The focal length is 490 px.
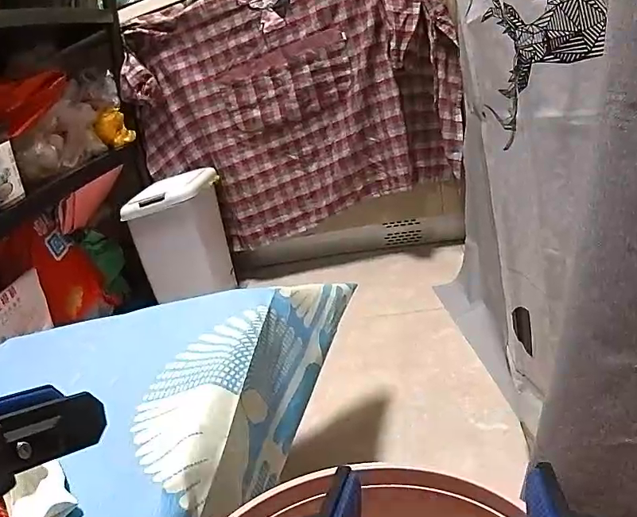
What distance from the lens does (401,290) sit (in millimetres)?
1141

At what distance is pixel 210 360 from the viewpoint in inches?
16.19

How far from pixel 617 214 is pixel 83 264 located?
3.584 ft

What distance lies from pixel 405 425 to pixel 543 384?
0.30 meters

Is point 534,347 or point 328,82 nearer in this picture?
point 534,347

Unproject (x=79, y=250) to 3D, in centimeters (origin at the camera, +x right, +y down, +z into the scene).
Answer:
(-55.8, -4.4, 104.1)

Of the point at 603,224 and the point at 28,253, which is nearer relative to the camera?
the point at 603,224

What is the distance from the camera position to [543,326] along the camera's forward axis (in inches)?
17.43

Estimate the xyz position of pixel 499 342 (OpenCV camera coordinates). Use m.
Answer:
(0.327, 0.150, 0.834)

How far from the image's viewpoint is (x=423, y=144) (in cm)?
113.9

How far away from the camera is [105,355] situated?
0.48m

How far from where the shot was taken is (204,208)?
114.2cm

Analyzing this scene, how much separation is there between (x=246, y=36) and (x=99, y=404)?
44.20 inches

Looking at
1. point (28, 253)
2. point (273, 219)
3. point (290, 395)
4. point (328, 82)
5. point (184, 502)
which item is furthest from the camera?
point (273, 219)

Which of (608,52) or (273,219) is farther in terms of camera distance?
(273,219)

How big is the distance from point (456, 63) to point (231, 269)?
0.76 meters

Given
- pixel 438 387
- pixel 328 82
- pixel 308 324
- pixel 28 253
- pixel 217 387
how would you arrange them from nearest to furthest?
1. pixel 217 387
2. pixel 308 324
3. pixel 438 387
4. pixel 28 253
5. pixel 328 82

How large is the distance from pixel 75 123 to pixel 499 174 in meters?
1.06

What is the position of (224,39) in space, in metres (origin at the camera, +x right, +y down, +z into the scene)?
(-0.256, -0.545, 1.114)

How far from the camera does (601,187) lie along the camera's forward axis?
0.624 feet

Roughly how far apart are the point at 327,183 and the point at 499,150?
77.6 centimetres

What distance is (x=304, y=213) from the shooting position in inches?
49.34

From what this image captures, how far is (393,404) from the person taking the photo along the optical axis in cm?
77.5
